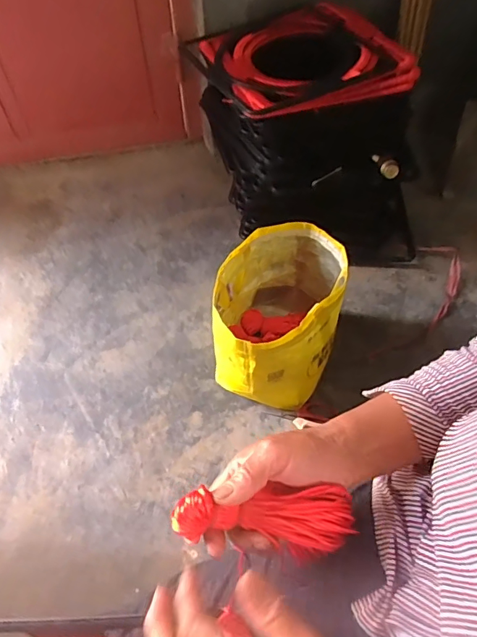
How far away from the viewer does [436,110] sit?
131.1cm

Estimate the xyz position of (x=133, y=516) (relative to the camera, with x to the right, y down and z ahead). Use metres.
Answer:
(-0.181, 0.340, 0.795)

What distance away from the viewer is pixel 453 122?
4.434 feet

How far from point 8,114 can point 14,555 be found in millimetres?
1015

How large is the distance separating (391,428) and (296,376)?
38.6 cm

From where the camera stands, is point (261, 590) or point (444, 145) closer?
point (261, 590)

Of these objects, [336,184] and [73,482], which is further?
[336,184]

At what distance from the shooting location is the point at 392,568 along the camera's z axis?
15.62 inches

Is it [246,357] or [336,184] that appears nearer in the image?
[246,357]

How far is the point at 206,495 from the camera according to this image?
1.152 feet

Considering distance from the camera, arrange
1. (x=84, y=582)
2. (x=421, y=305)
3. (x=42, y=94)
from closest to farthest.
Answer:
1. (x=84, y=582)
2. (x=421, y=305)
3. (x=42, y=94)

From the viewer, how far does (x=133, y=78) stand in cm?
116.8

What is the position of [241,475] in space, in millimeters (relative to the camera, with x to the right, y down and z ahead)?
(2, 122, 362)

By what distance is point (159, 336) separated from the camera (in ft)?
3.248

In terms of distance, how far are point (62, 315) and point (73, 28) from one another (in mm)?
663

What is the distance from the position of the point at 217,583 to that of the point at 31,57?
3.875ft

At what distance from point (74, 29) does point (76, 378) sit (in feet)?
2.631

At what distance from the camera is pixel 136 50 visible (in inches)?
43.99

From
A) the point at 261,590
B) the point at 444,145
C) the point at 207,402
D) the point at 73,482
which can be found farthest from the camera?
the point at 444,145

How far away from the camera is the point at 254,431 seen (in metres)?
0.863

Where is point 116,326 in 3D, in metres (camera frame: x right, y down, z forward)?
(-0.265, 0.018, 1.005)

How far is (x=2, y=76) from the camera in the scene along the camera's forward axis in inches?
43.42

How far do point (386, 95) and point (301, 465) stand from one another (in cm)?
71.4
